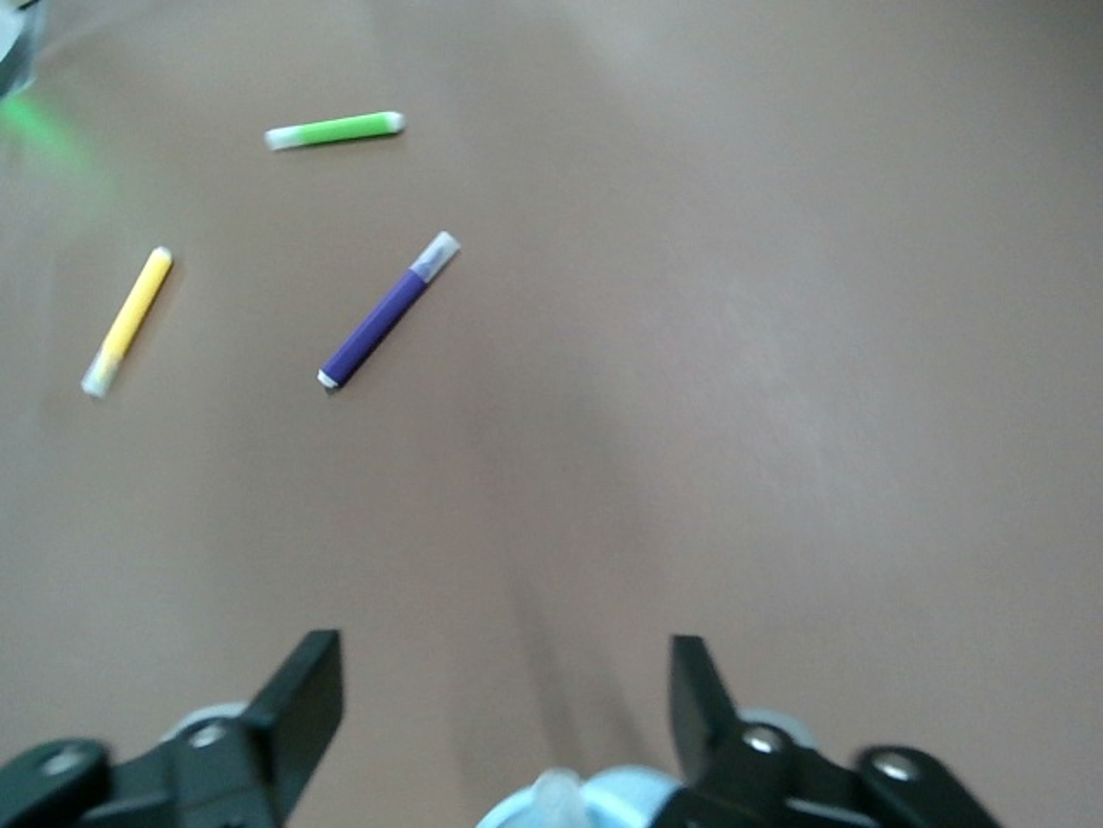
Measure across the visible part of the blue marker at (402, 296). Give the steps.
Physical size ≈ 13.3 cm
Opposite edges: (325, 385), (453, 238)
Apparent size = √((453 − 325)² + (385 − 238)²) = 195 px
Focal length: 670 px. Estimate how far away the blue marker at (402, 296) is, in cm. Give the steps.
Distance from the camera = focal length × physical size / apparent size = 670 × 13.3 / 195 = 45.7 cm
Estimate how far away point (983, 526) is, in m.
0.297
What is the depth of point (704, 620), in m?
0.323
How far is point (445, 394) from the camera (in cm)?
42.1
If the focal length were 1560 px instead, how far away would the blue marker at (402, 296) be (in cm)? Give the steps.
Distance from the camera = focal length × physical size / apparent size = 1560 × 13.3 / 195 = 106.4 cm
